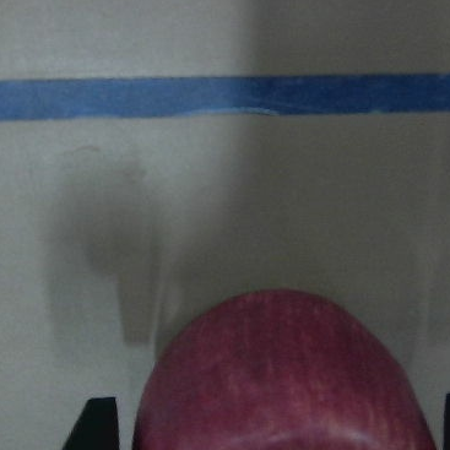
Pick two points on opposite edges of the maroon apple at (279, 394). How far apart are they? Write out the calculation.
True size ≈ 6.8 cm
Edges: (144, 394), (413, 394)
Size in pixels = 413 - 144 = 269 px
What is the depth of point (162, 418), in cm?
13.0
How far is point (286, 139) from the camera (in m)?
0.149
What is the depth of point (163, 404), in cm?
13.3
